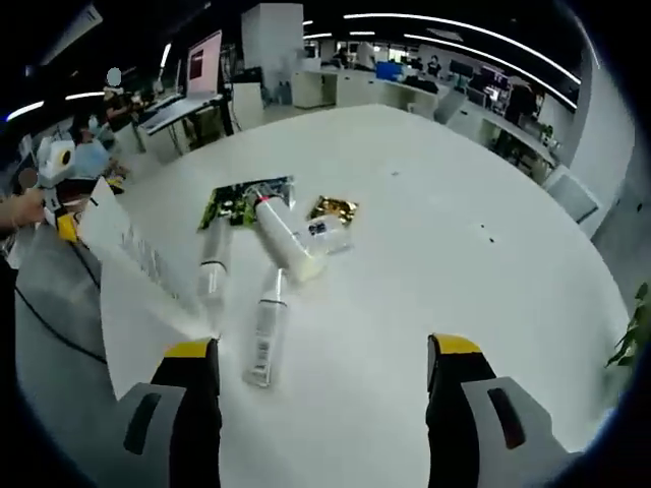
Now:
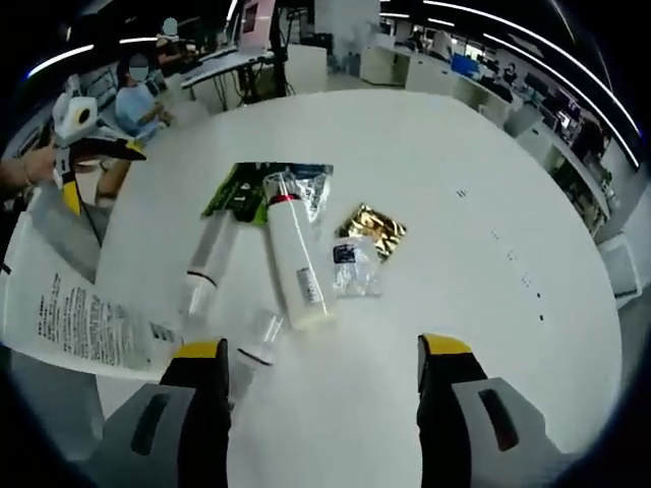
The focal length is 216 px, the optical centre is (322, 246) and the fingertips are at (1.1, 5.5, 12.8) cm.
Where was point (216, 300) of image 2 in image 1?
[228, 283]
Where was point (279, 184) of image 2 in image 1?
[256, 194]
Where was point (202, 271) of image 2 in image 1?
[215, 259]
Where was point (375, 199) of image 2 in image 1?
[330, 191]
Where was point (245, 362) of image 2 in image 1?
[268, 306]
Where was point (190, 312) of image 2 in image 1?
[210, 292]
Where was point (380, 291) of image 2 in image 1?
[350, 246]
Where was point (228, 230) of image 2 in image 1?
[226, 230]
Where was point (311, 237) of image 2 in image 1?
[292, 221]
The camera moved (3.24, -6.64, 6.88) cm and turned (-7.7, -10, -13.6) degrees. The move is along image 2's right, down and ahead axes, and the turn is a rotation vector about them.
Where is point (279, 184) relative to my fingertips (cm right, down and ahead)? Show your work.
Same point in image 1: (256, 194)
Lens distortion: small
Without the rotation = (256, 194) rotated by (7.7, 10, 13.6) degrees = (311, 154)
Disparity in x = 311 − 279 = 32 px
Pixels from centre = 311 − 322 = -11 px
Depth = (focal length × move right − pixels from centre × move ahead) ÷ disparity = (216 × 3.24 − (-11) × 6.88) ÷ 32 = (699.84 − (-75.68)) ÷ 32 = 775.52 ÷ 32 = 24.2 cm
Right of the camera ≈ -5.0 cm
Down from the camera ≈ -7.2 cm
Offset = (right, down, depth) − fingertips = (-5.0, -7.2, 24.2) − (1.1, 5.5, 12.8) = (-6.1, -12.7, 11.4) cm
If I closed now, would that point be between the fingertips? no
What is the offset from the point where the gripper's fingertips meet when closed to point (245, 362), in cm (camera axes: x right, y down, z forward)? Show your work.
Same point in image 1: (268, 306)
Lens distortion: too large to triangulate
Estimated depth ≈ 14.0 cm
Right of the camera ≈ -5.8 cm
Down from the camera ≈ 8.9 cm
Offset = (right, down, depth) − fingertips = (-5.8, 8.9, 14.0) − (1.1, 5.5, 12.8) = (-6.9, 3.4, 1.2) cm
If I closed now, would that point be between the fingertips? no
